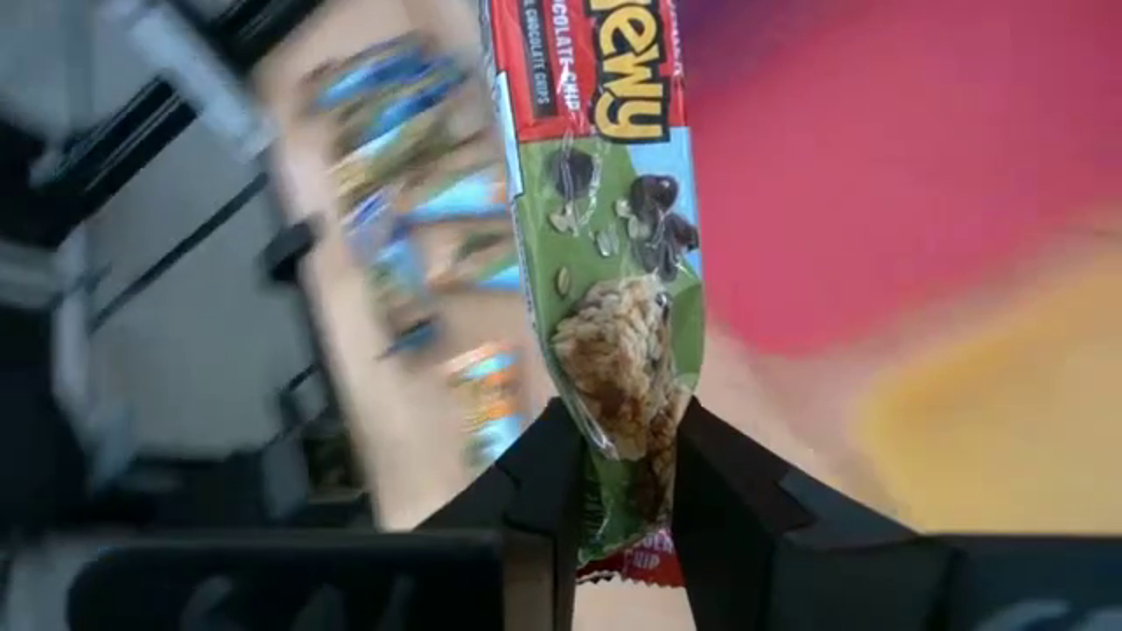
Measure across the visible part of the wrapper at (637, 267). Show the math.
Real size: about 2.8 cm
Endpoints: (525, 282), (699, 259)
Apparent size = sqrt((699 - 525)^2 + (282 - 259)^2) = 176 px
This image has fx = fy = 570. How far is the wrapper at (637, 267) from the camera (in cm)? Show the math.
Distance = focal length * real size / apparent size = 570 * 2.8 / 176 = 9.1 cm
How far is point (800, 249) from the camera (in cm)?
28.5
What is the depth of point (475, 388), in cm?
32.9
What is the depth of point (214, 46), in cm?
50.5
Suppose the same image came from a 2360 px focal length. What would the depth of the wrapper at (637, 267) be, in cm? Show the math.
Distance = focal length * real size / apparent size = 2360 * 2.8 / 176 = 37.5 cm
